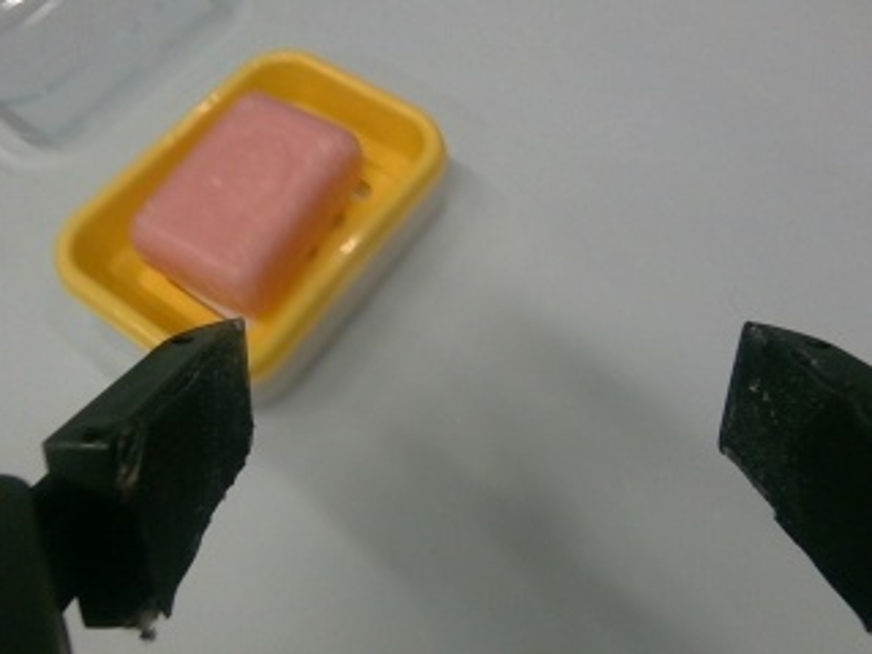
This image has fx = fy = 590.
Using a camera-centered coordinate system with x right, y up, z forward, where is the pink soap bar, in millimeters?
=> (-62, 39, 198)
